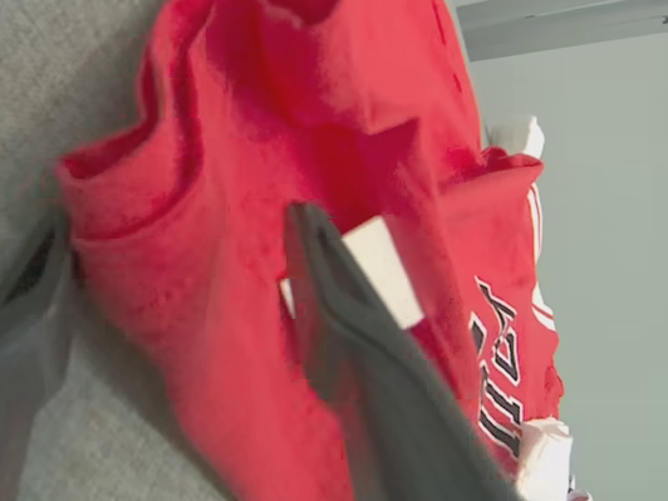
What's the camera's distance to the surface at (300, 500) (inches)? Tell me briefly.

The surface at (300, 500) appears at a camera distance of 6.0 inches.

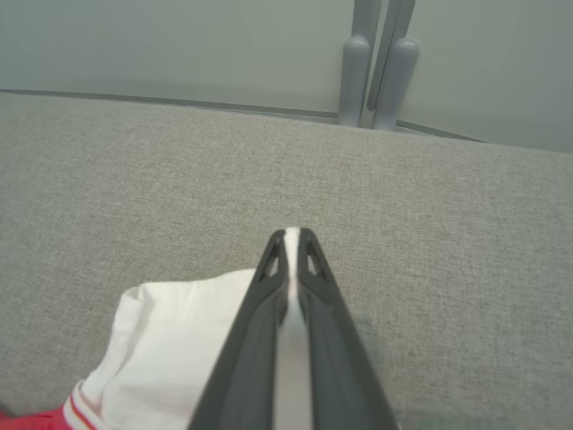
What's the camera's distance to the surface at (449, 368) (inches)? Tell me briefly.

The surface at (449, 368) appears at a camera distance of 5.6 inches.

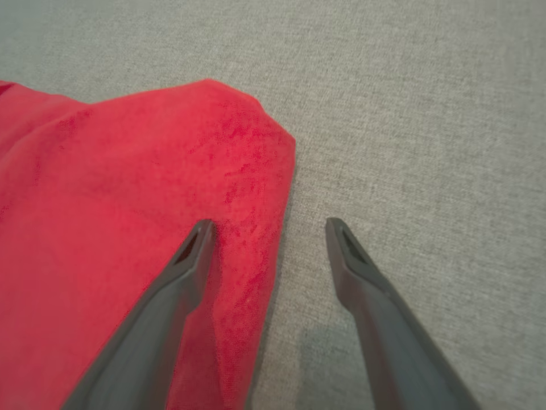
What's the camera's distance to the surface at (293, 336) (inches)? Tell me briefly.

The surface at (293, 336) appears at a camera distance of 4.3 inches.

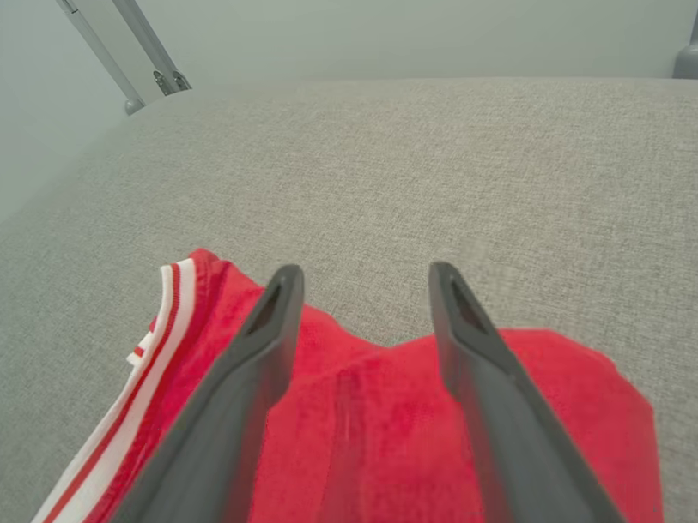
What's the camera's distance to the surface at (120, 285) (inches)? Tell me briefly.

The surface at (120, 285) appears at a camera distance of 11.1 inches.

